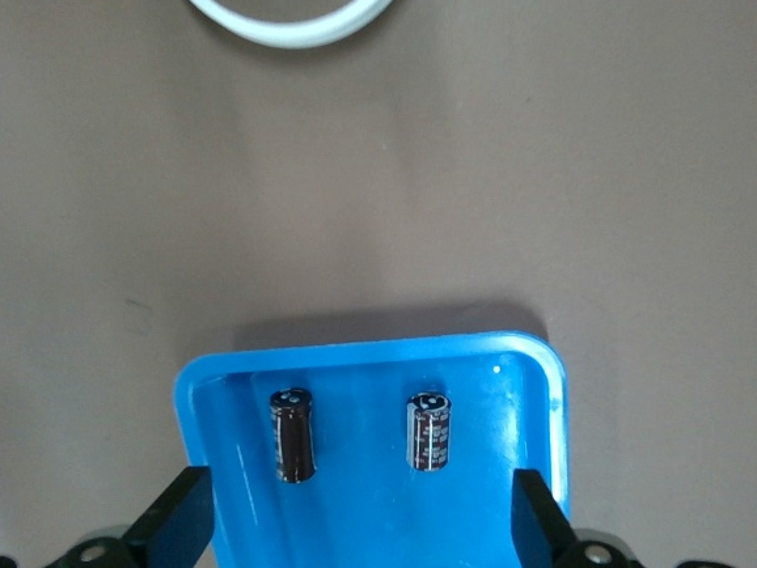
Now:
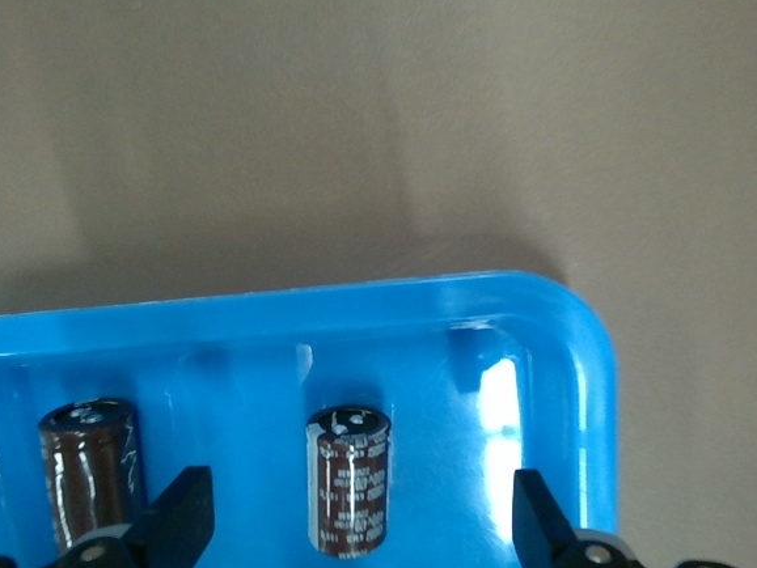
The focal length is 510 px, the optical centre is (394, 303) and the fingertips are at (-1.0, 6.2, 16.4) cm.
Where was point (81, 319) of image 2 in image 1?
[280, 354]
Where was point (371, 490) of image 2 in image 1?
[441, 437]
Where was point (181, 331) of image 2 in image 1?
[334, 360]
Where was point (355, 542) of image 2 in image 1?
[433, 463]
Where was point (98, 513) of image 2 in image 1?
[296, 449]
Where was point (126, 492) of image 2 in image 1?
[308, 438]
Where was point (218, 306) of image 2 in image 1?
[354, 348]
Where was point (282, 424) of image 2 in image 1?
[390, 403]
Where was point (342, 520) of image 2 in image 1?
[426, 451]
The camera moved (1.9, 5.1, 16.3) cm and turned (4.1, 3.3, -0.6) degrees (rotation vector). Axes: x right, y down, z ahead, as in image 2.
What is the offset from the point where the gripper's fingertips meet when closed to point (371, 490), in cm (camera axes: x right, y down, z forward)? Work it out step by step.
Match in image 1: (441, 437)
Lens distortion: small
With the camera's turn undone = (441, 437) rotated by (-4.1, -3.3, 0.6) degrees = (411, 477)
Disparity in x = 411 − 371 = 40 px
Pixels from centre = 411 − 394 = 17 px
Depth = (focal length × move right − pixels from centre × move ahead) ÷ disparity = (510 × 1.9 − 17 × 16.3) ÷ 40 = (969 − 277.1) ÷ 40 = 691.9 ÷ 40 = 17.3 cm
Right of the camera = (x − centre x) × depth ÷ focal length = (371 − 394) × 17.3 ÷ 510 = -0.8 cm
Down from the camera = (y − centre y) × depth ÷ focal length = (490 − 303) × 17.3 ÷ 510 = 6.3 cm
From the fingertips = (right, down, depth) − fingertips = (-0.8, 6.3, 17.3) − (-1.0, 6.2, 16.4) = (0.2, 0.1, 0.9) cm
Is that point where the fingertips would close? maybe
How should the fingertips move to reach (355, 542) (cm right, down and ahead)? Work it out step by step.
Match in image 1: (433, 463)
Lens distortion: small
With the camera's turn undone = (433, 463) rotated by (-4.1, -3.3, 0.6) degrees = (402, 504)
Disparity in x = 402 − 355 = 47 px
Pixels from centre = 402 − 394 = 8 px
Depth = (focal length × move right − pixels from centre × move ahead) ÷ disparity = (510 × 1.9 − 8 × 16.3) ÷ 47 = (969 − 130.4) ÷ 47 = 838.6 ÷ 47 = 17.8 cm
Right of the camera = (x − centre x) × depth ÷ focal length = (355 − 394) × 17.8 ÷ 510 = -1.4 cm
Down from the camera = (y − centre y) × depth ÷ focal length = (542 − 303) × 17.8 ÷ 510 = 8.3 cm
From the fingertips = (right, down, depth) − fingertips = (-1.4, 8.3, 17.8) − (-1.0, 6.2, 16.4) = (-0.4, 2.1, 1.4) cm
Is that point where the fingertips would close? no
